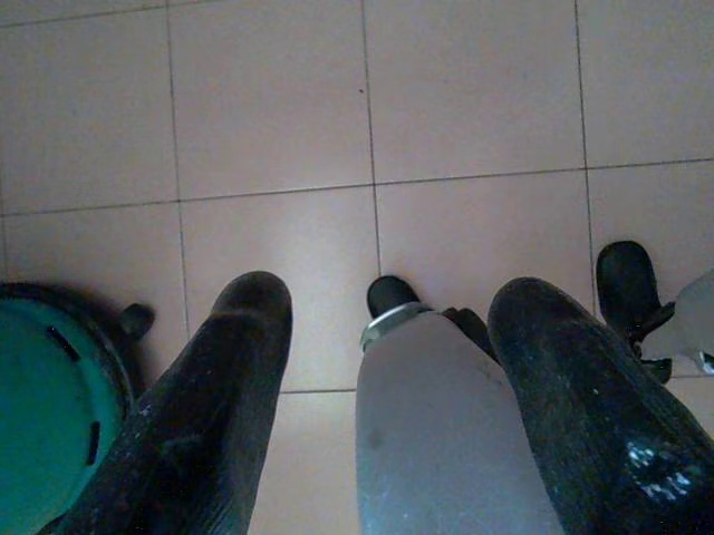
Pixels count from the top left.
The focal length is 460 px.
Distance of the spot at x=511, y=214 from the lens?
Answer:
Estimated at 61.8 cm.
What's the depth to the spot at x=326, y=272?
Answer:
About 64.8 cm from the camera.
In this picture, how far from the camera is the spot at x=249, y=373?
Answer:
It's 6.9 cm away.
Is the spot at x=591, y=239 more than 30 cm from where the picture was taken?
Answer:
yes
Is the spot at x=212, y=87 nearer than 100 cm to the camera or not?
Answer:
yes
